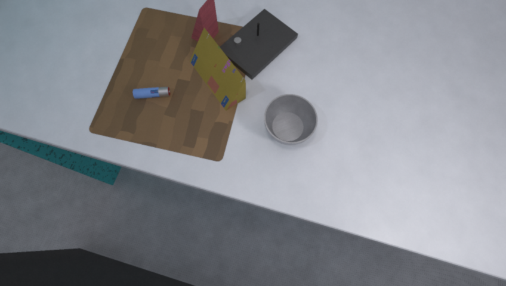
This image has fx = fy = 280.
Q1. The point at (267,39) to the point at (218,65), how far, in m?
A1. 0.129

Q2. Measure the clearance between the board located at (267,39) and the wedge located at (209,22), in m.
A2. 0.028

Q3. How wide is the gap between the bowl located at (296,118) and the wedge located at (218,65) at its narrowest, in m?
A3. 0.052

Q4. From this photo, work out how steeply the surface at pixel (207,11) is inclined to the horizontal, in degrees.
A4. 90

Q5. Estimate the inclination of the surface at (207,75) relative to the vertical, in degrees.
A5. 34

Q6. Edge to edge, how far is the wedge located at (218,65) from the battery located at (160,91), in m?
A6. 0.065

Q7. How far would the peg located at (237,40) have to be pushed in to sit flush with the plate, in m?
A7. 0.008

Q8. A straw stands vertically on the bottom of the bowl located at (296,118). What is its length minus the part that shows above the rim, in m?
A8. 0.039

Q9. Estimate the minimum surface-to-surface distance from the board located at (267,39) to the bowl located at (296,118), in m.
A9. 0.078

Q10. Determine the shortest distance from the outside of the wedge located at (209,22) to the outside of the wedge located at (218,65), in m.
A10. 0.010

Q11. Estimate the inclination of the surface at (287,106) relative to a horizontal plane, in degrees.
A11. 58

